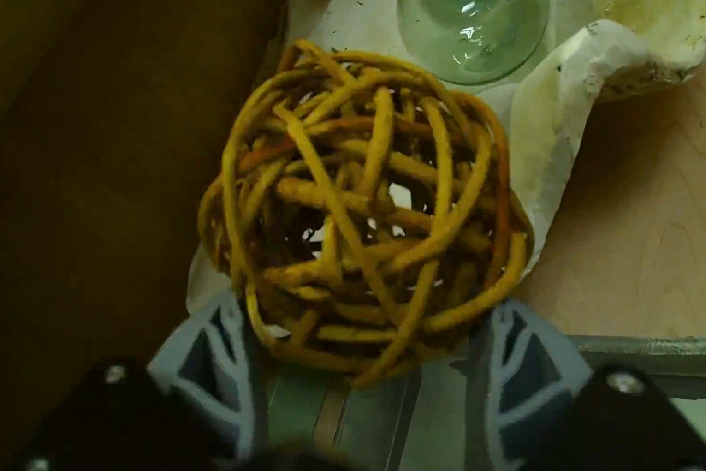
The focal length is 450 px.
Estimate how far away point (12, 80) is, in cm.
27.2
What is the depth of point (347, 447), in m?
0.285
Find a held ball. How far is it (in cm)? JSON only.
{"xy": [359, 217], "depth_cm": 9.2}
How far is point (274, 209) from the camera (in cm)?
10.0
